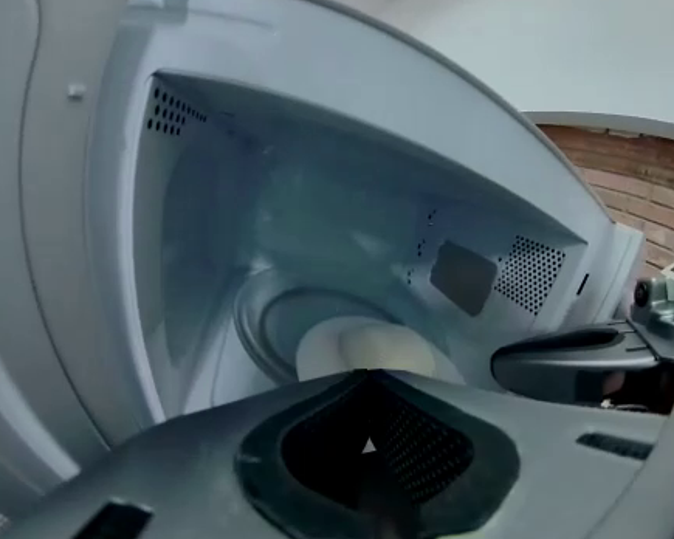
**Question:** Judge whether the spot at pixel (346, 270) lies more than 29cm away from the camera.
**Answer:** yep

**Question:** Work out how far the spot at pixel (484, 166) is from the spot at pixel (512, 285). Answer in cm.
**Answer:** 18.2cm

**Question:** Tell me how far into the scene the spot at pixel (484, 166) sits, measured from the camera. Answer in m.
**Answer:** 0.081m

